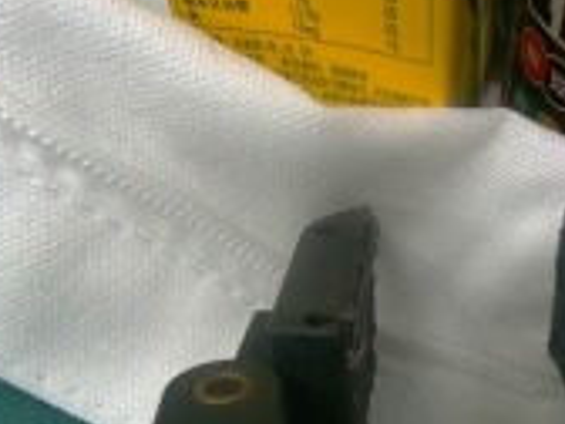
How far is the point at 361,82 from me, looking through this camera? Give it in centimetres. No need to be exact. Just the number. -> 11
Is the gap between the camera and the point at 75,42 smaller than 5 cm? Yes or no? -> no
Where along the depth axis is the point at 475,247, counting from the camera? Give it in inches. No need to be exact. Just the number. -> 4
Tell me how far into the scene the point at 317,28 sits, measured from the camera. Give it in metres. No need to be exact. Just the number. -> 0.11
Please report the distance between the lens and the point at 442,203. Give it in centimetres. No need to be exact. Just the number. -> 10
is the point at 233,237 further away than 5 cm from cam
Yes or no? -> yes
